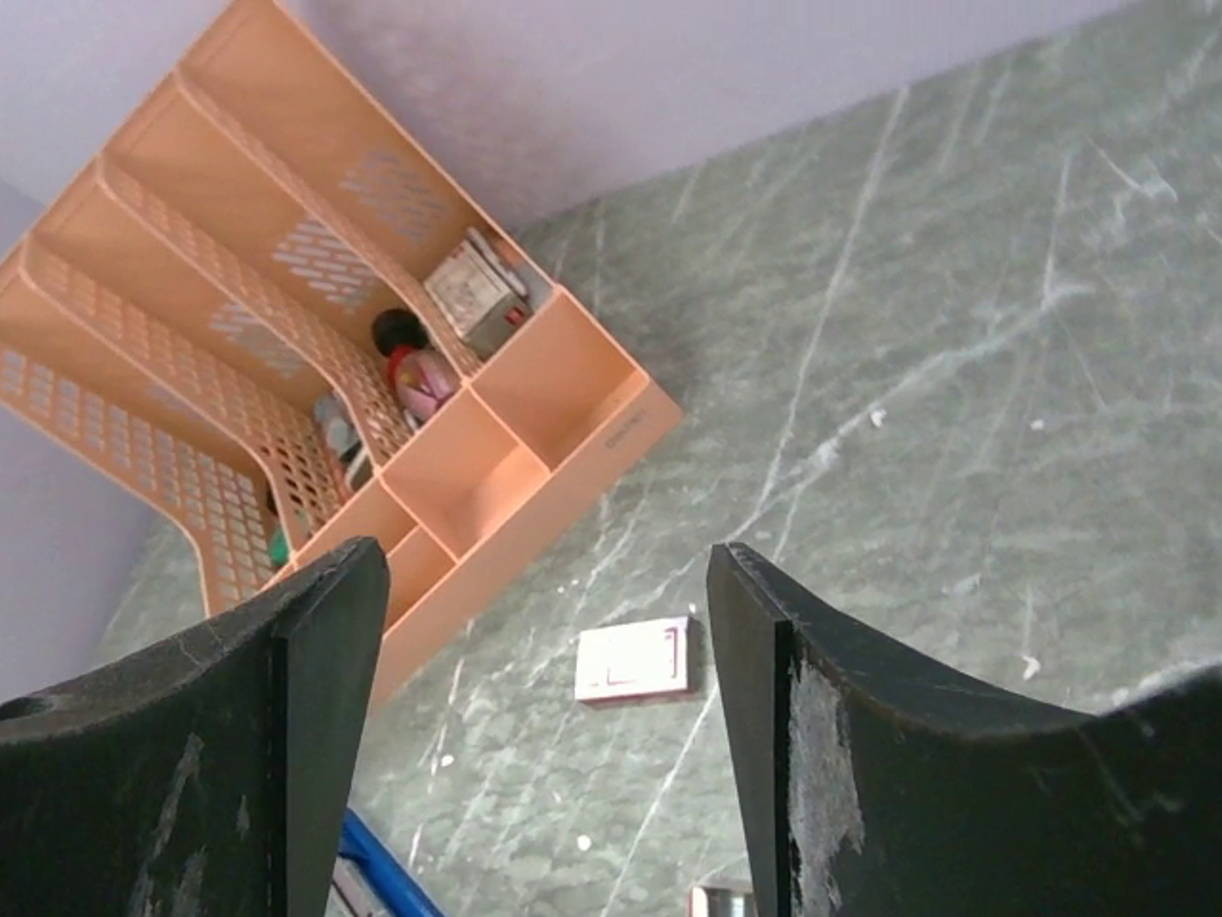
Q: For a 0.02 metres opening, is the little white-and-red box at pixel (632,663) narrow enough? Return a boolean.
A: False
Q: Which one is closer to the lens, the organiser at pixel (256,220) or the little white-and-red box at pixel (632,663), in this image?
A: That's the little white-and-red box.
Q: Estimate the real-world distance between the organiser at pixel (256,220) and the little white-and-red box at pixel (632,663). Give it in metres.
A: About 0.453 metres apart.
